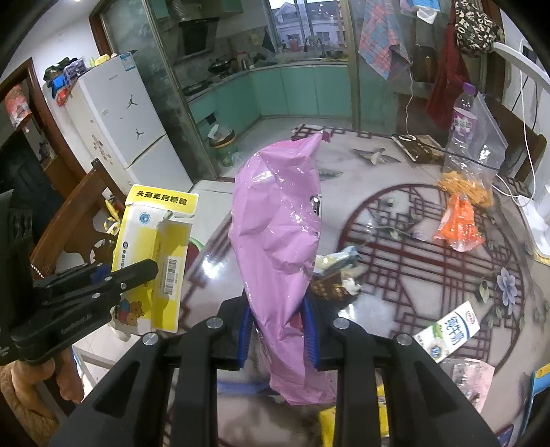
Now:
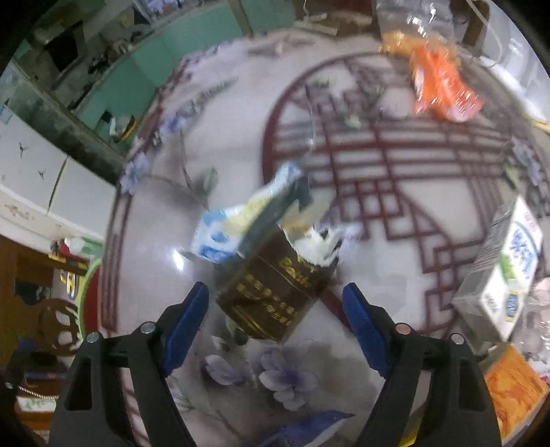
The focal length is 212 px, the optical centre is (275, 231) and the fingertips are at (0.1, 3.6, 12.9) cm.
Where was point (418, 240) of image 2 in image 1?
[397, 305]
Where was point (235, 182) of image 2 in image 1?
[325, 244]
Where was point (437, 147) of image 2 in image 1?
[434, 263]
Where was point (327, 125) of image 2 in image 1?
[380, 232]
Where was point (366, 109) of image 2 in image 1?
[405, 229]
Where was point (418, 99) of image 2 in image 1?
[437, 231]
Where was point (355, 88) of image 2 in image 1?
[405, 212]
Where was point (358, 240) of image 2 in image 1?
[368, 294]
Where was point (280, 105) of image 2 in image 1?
[360, 208]
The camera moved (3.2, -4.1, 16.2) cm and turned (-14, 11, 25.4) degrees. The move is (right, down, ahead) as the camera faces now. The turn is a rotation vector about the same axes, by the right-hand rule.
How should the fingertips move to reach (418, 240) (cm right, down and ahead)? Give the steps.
Same point in image 1: (397, 305)
Lens distortion: too large to triangulate
Estimated depth ≈ 13.4 cm
Right of the camera ≈ 10.8 cm
Down from the camera ≈ 0.7 cm
Offset = (right, down, depth) − fingertips = (10.8, 0.7, 13.4) − (0.1, 3.6, 12.9) = (10.7, -2.9, 0.5) cm
If I closed now, would that point be between the fingertips? no
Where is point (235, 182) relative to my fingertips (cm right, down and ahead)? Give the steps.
Same point in image 1: (325, 244)
Lens distortion: too large to triangulate
Estimated depth ≈ 18.7 cm
Right of the camera ≈ -3.6 cm
Down from the camera ≈ -4.5 cm
Offset = (right, down, depth) − fingertips = (-3.6, -4.5, 18.7) − (0.1, 3.6, 12.9) = (-3.7, -8.1, 5.8) cm
If I closed now, would that point be between the fingertips? no
